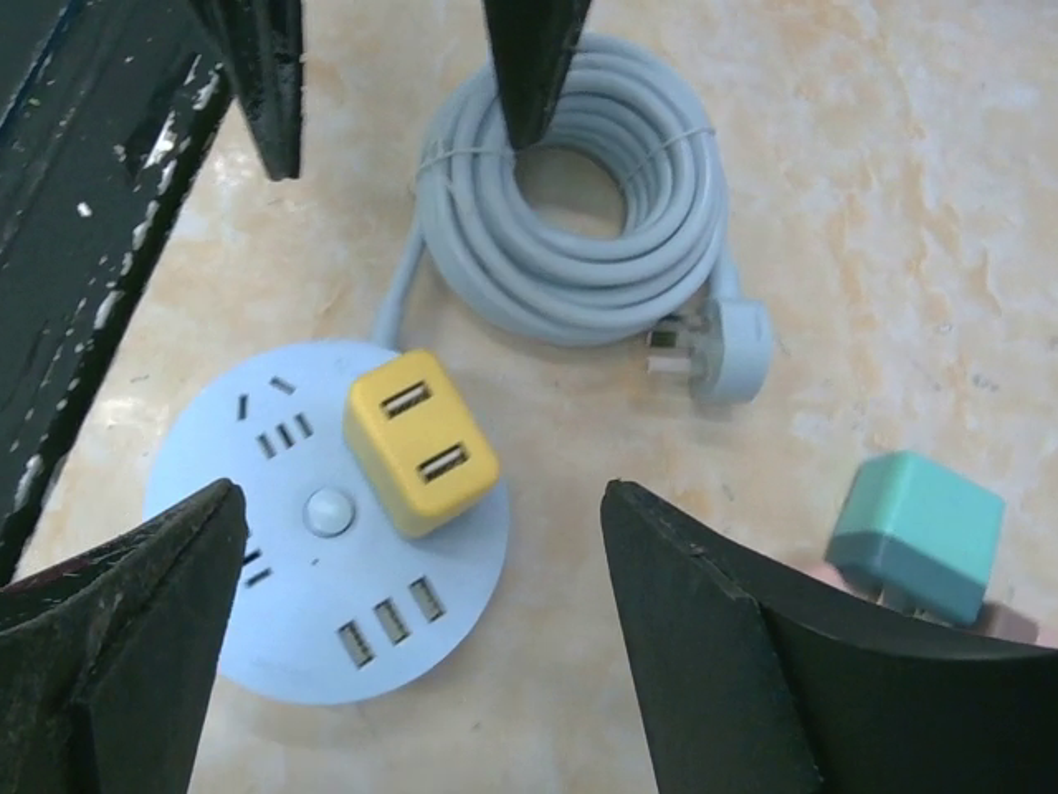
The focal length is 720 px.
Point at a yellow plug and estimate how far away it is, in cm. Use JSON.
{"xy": [419, 445], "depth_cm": 17.2}
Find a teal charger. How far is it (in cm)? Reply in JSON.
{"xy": [911, 550], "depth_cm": 22.7}
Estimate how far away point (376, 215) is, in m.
0.268
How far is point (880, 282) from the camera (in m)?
0.280
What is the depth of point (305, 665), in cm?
20.0
